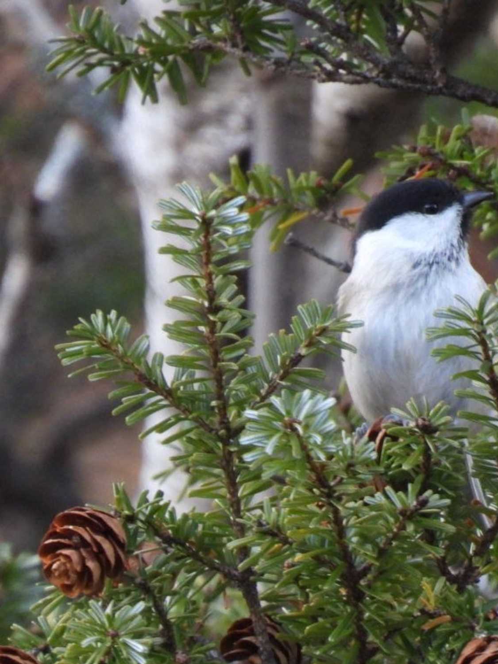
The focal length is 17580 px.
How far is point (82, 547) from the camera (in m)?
3.931
